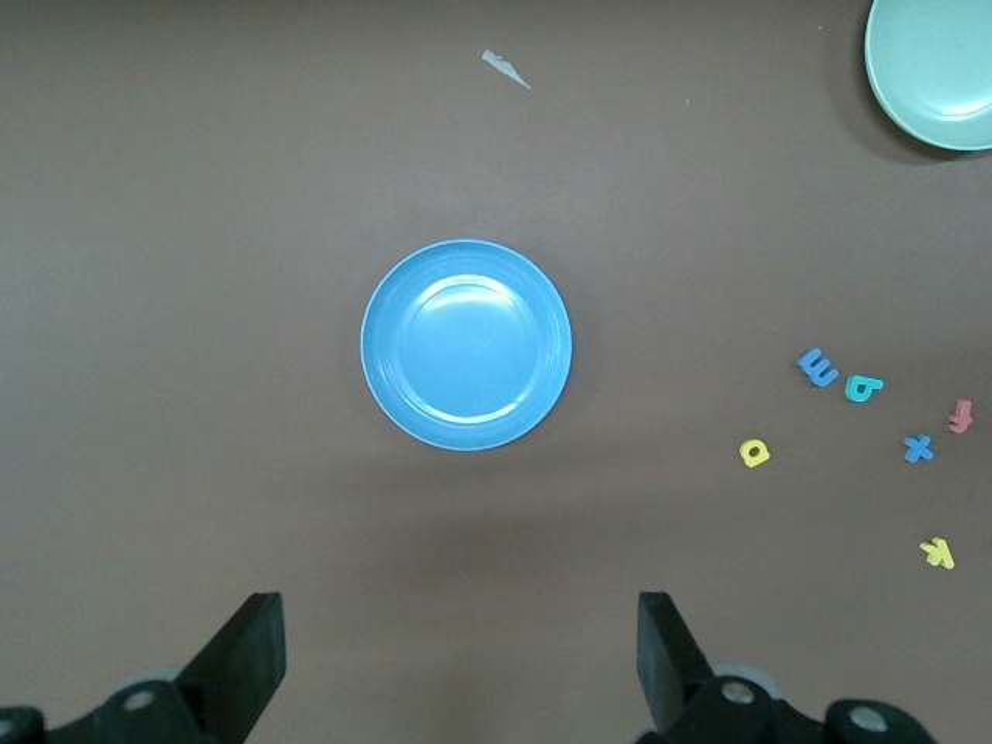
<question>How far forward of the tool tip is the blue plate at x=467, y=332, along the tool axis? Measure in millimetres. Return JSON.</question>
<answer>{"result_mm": 424}</answer>
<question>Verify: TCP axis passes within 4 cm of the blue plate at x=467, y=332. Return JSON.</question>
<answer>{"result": false}</answer>
